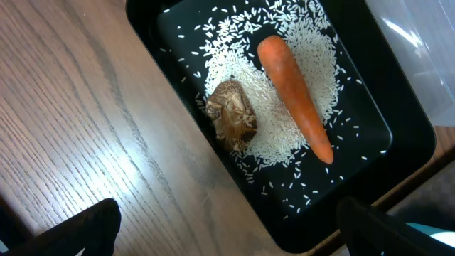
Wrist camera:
Which side should I shove the black tray seen at (391, 119) from, right or left, so it slides out of the frame across the closer side edge?

left

To measure how far the carrot is from the gripper, holding the tape's zero end at the carrot, which way would the tape run as seen from the camera, right or left?

left

